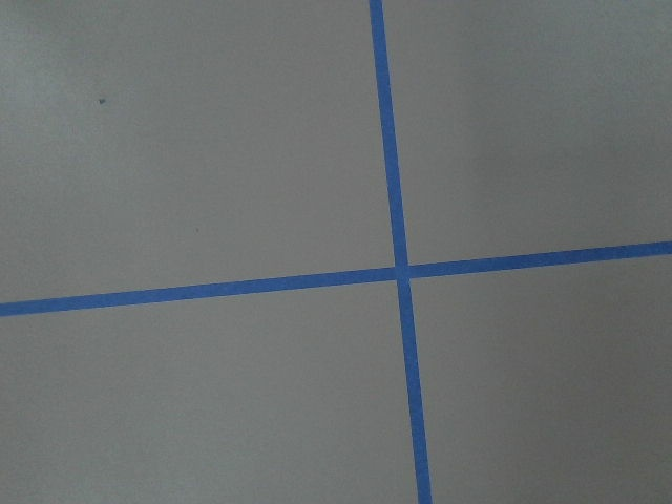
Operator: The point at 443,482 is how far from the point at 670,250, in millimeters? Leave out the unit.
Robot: 245
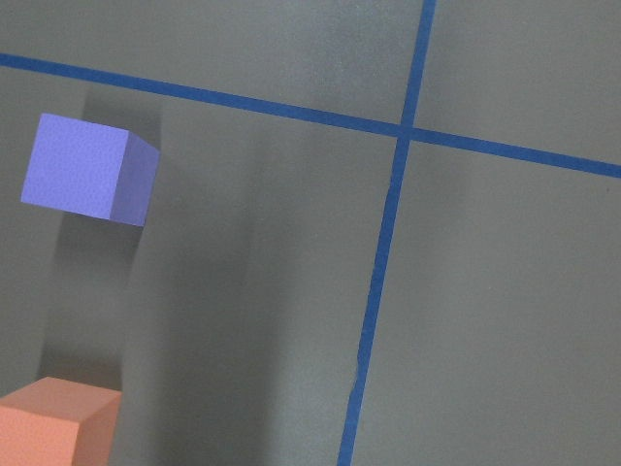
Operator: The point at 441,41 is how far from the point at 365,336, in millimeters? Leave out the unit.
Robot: 242
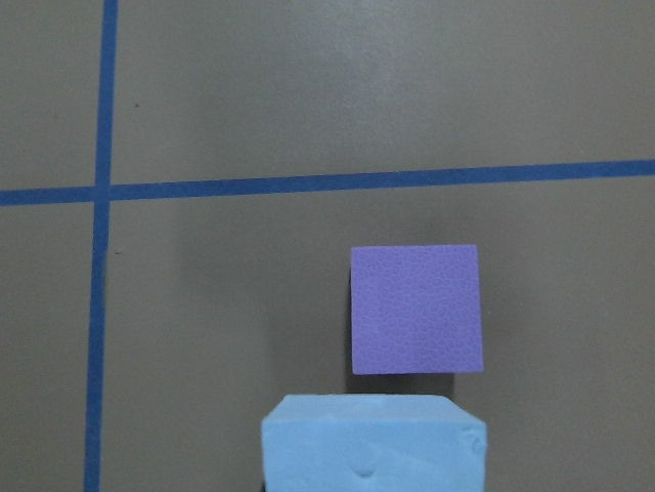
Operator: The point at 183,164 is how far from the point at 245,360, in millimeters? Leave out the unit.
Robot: 128
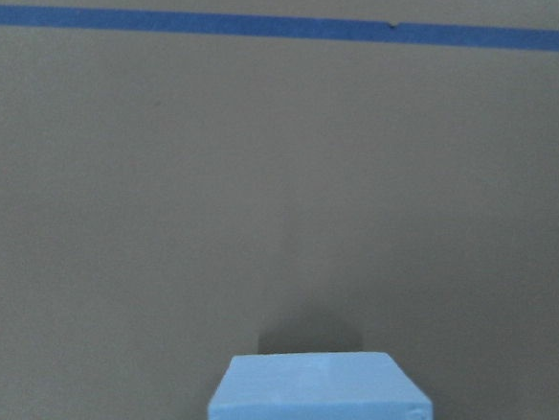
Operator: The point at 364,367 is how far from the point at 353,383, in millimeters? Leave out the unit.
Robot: 15
